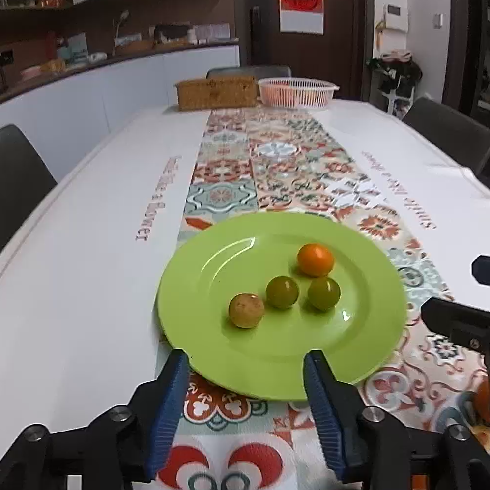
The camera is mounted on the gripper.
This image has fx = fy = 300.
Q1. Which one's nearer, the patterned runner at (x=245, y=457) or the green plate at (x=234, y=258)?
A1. Of the patterned runner at (x=245, y=457) and the green plate at (x=234, y=258), the one in front from the camera's view is the patterned runner.

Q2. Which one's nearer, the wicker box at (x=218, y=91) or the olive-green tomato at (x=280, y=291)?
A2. Of the wicker box at (x=218, y=91) and the olive-green tomato at (x=280, y=291), the one in front from the camera's view is the olive-green tomato.

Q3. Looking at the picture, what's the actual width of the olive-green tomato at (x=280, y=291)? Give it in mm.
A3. In reality, the olive-green tomato at (x=280, y=291) is 27 millimeters wide.

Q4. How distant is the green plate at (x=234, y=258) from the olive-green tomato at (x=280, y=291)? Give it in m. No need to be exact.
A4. Going straight from the olive-green tomato at (x=280, y=291) to the green plate at (x=234, y=258) covers 0.08 meters.

